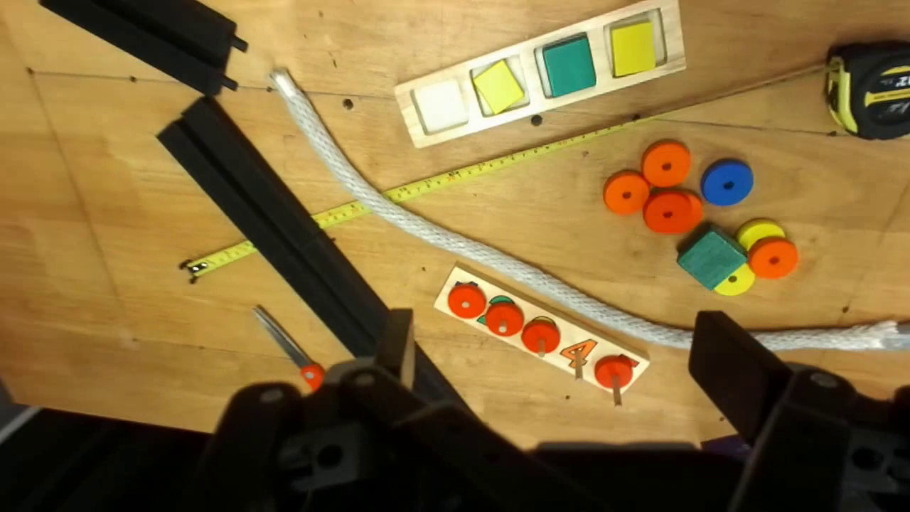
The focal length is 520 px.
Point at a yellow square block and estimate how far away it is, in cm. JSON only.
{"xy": [498, 86], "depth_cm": 40.2}
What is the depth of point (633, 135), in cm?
41.6
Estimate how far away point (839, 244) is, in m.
0.432
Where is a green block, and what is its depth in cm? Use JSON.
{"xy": [566, 55], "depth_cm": 37.2}
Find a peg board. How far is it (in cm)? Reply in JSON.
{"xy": [576, 335], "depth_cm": 50.9}
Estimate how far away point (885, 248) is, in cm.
42.7
